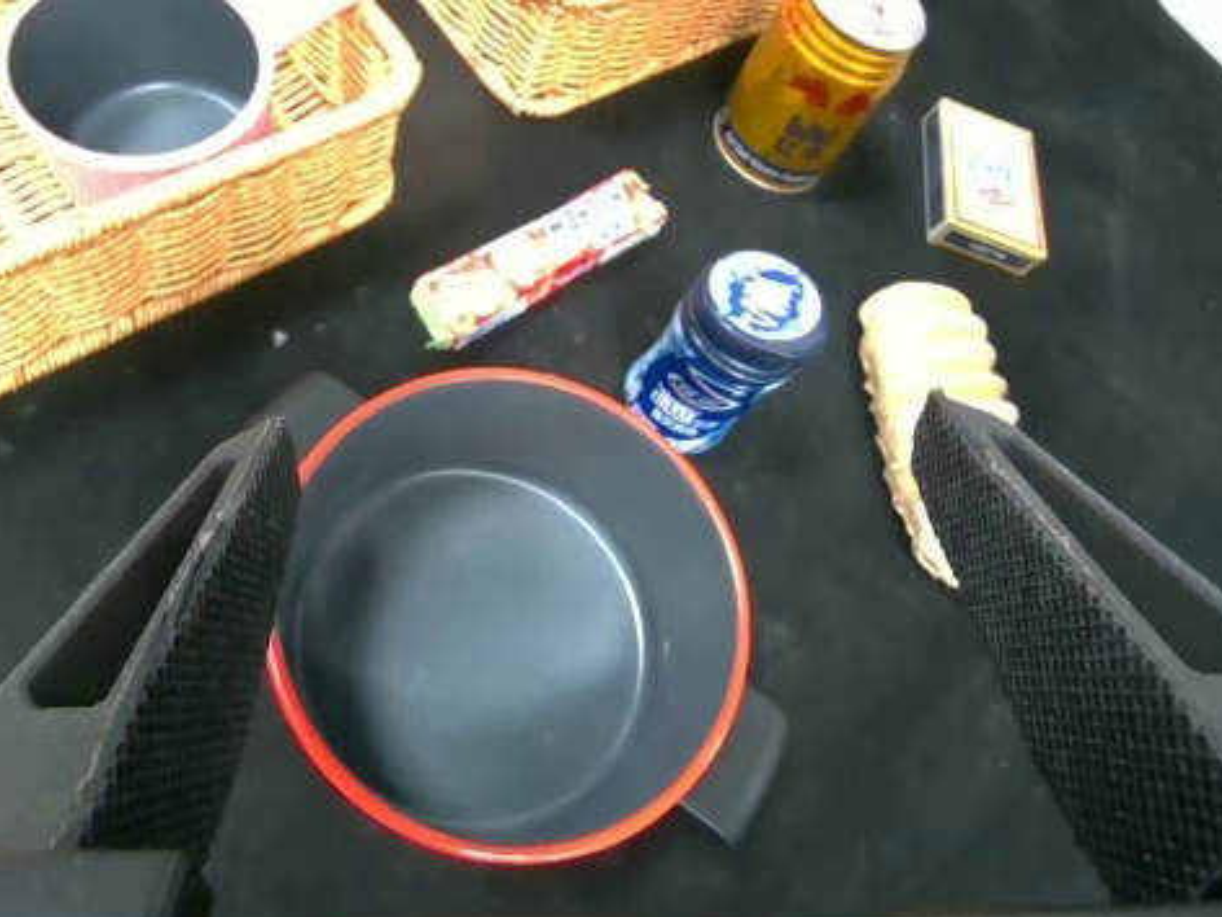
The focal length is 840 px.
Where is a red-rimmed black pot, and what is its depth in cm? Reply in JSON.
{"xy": [511, 646], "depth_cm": 30.2}
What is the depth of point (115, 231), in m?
0.26
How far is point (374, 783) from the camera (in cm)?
27.1
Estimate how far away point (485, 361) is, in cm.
34.7
